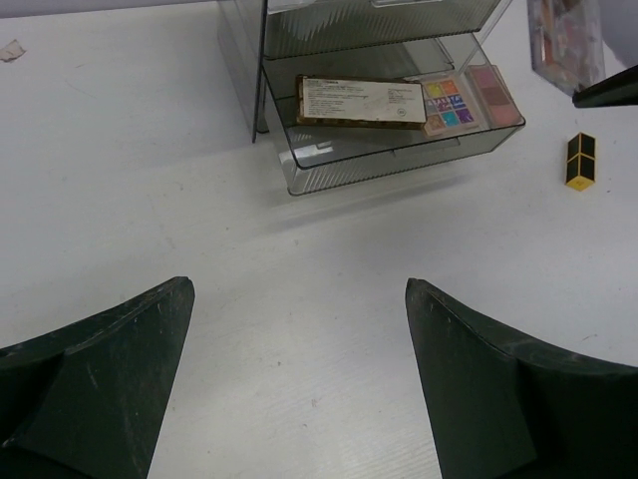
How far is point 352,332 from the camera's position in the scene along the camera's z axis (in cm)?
37.0

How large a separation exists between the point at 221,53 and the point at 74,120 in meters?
0.185

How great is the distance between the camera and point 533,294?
42.1cm

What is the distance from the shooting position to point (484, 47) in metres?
0.566

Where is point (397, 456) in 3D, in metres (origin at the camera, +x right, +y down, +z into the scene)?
(0.074, 0.184, 0.335)

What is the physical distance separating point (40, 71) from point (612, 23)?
87.1 cm

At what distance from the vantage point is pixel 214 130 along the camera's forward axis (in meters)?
0.428

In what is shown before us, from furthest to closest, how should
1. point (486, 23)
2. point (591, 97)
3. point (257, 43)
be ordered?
point (486, 23), point (257, 43), point (591, 97)

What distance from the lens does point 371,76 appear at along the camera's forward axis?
41.4cm

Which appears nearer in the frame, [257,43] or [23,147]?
[257,43]

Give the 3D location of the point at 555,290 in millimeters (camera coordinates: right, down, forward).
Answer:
(270, 53, 429)

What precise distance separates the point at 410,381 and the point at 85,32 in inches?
20.40

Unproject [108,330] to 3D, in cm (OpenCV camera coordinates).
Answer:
(-4.9, 2.1, 9.3)

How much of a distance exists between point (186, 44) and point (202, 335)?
347 mm

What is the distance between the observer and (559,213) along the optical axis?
1.548 ft

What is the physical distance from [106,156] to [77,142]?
33mm

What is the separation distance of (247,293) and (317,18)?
244mm

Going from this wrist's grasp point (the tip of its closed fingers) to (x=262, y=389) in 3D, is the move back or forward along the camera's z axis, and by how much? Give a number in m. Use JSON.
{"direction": "forward", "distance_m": 0.187}

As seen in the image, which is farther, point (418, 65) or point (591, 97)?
point (418, 65)

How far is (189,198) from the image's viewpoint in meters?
0.392

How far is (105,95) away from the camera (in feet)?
1.376

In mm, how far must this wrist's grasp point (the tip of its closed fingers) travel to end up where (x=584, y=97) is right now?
200

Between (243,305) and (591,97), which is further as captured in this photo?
(243,305)

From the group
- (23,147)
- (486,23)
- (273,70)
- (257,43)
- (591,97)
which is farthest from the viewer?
(486,23)

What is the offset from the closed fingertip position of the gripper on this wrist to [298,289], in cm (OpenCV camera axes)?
(-0.7, 2.8, 22.7)

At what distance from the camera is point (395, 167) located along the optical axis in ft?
1.215

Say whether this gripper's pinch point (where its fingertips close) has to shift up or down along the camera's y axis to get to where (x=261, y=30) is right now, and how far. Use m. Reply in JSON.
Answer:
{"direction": "up", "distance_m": 0.183}
